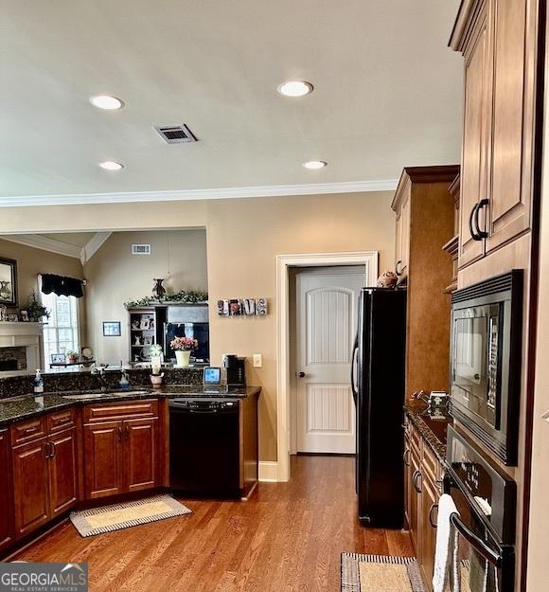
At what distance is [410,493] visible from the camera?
2.73m

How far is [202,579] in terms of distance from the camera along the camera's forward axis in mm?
2531

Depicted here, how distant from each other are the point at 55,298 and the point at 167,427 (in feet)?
15.8

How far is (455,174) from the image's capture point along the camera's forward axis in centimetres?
277

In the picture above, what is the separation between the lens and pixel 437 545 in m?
1.53

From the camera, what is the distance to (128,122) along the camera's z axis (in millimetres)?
2523

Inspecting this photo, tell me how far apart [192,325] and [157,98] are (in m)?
5.44

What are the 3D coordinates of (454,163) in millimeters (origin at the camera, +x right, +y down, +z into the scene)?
(1284, -944, 3121)

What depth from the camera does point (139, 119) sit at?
248 cm

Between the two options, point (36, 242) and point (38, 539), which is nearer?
point (38, 539)

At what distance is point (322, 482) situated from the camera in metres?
3.98

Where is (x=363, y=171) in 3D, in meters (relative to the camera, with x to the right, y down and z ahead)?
(0.70, -0.98, 3.47)

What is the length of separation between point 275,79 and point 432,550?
2282mm

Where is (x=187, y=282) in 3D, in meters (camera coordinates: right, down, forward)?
(-1.55, -0.24, 7.86)

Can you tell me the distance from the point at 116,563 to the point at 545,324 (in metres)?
2.84

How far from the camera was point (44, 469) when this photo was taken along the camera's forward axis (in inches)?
120

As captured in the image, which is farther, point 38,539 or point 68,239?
point 68,239

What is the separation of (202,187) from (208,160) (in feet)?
2.38

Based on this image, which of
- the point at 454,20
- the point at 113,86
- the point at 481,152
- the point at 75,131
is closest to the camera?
the point at 481,152

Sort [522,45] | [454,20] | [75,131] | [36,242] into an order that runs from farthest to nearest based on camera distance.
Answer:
1. [36,242]
2. [75,131]
3. [454,20]
4. [522,45]

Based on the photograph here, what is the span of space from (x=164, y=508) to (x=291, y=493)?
105 centimetres

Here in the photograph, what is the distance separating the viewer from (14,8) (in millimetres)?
1556

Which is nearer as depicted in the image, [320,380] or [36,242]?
[320,380]
